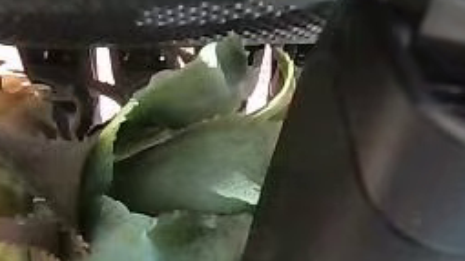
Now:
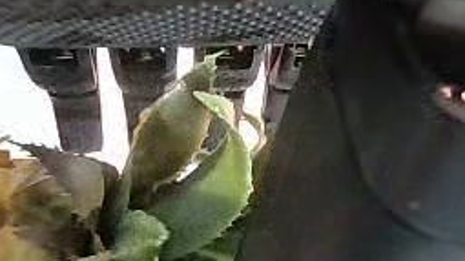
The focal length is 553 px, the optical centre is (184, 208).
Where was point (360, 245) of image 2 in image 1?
on the gripper
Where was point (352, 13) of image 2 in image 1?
on the gripper
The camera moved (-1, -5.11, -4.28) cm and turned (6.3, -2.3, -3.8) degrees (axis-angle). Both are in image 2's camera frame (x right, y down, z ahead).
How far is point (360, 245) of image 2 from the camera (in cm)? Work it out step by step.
Same point in image 1: it moves with the camera, so can't triangulate
Depth ≈ 5.6 cm
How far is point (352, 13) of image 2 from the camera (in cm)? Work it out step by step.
Same point in image 1: it moves with the camera, so can't triangulate
Depth ≈ 5.5 cm
